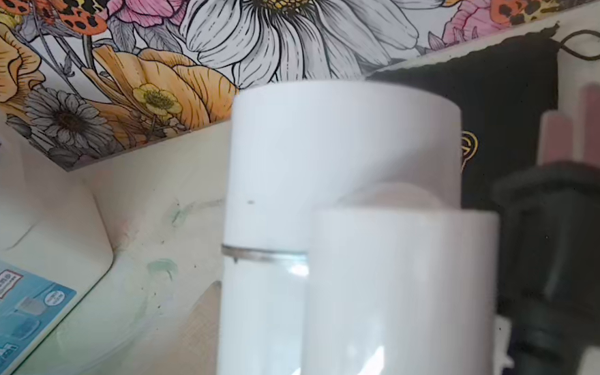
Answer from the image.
The point at x=43, y=192 further away than the point at x=324, y=104?
Yes.
The point at x=118, y=150 further away than the point at x=185, y=106?
Yes.
I'd like the distance from the camera to the point at x=309, y=71. Measure in mm. Reply in plain English.
Around 571 mm.
Let me check the distance from the point at x=118, y=150 to the point at x=324, y=104. Measure in mm. Reply in plain English.
Straight line: 745 mm.
Camera distance of the point at x=247, y=67 (mm)? Reply in plain English.
588 mm.
is the point at x=305, y=17 closer than 300 mm to the camera
No.
